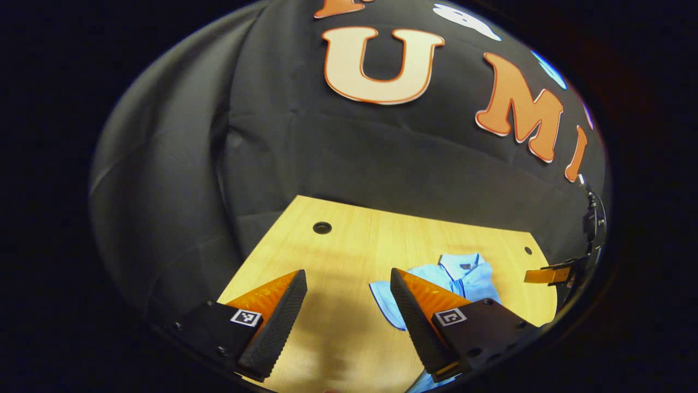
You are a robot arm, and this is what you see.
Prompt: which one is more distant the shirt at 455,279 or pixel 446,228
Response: pixel 446,228

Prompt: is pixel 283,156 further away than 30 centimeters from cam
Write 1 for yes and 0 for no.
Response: 1

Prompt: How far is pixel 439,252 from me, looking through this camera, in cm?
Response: 45.1 centimeters

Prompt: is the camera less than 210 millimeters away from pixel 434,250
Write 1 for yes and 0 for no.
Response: 0

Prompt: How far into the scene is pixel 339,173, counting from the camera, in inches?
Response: 21.6 inches

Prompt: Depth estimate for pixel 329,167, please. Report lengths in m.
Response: 0.540 meters

